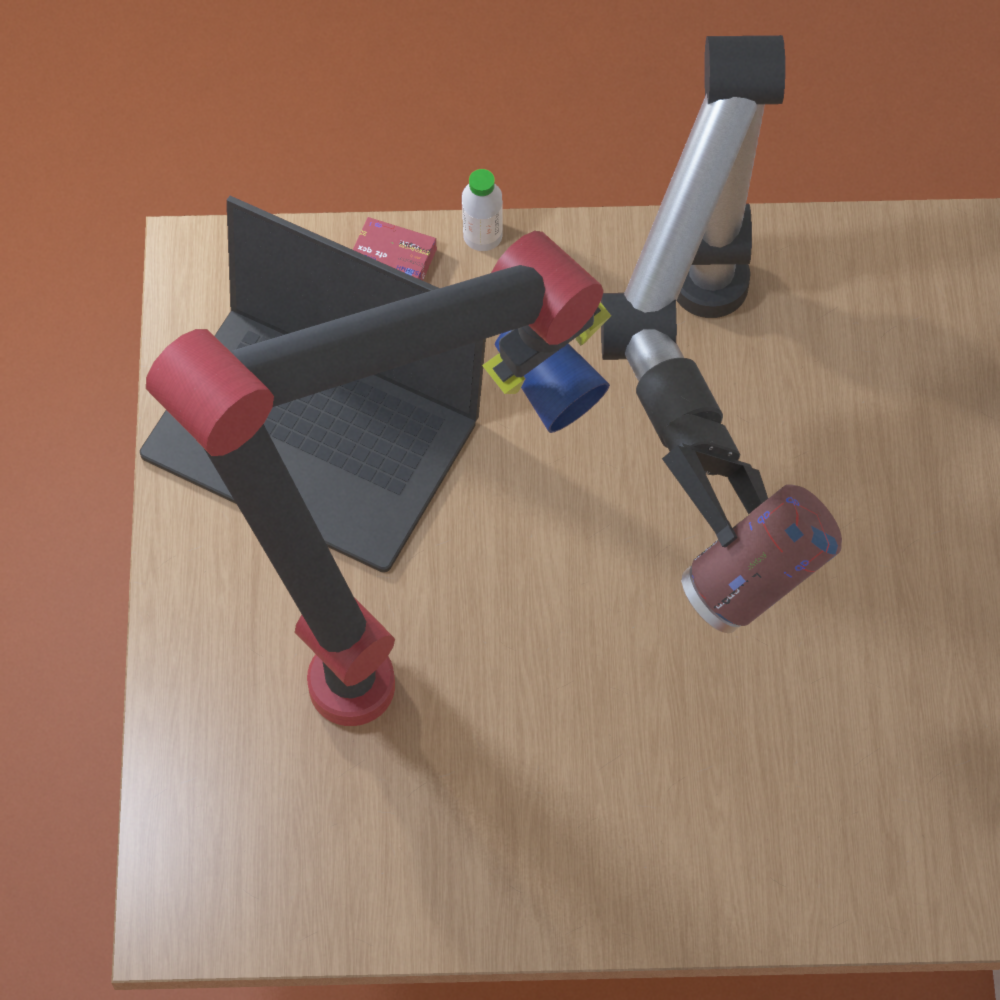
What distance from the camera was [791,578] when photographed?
261.3 centimetres

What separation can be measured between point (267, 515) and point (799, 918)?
801mm

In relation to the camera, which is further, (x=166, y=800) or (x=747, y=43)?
(x=166, y=800)

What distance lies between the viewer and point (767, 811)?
9.448 feet

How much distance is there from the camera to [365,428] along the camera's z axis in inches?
121.35

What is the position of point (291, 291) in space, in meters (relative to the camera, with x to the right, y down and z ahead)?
(-0.241, -0.241, 3.066)

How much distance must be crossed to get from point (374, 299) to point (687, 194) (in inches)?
17.36

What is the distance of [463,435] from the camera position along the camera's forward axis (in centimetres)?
307.8

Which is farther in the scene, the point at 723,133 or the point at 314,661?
the point at 314,661

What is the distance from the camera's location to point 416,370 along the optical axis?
3.07 m

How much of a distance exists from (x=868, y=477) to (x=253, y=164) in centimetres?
137.2

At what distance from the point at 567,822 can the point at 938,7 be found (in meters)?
1.84

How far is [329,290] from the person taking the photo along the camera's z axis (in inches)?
119.21

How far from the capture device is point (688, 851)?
9.382 feet

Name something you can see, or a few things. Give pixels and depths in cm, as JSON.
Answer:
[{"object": "box", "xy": [397, 247], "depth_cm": 317.7}, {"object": "jar", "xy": [762, 559], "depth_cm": 260.4}]

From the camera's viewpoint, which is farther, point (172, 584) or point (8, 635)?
point (8, 635)

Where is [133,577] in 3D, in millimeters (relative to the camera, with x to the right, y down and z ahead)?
(-416, 88, 3011)

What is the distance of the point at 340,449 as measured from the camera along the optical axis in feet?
10.07
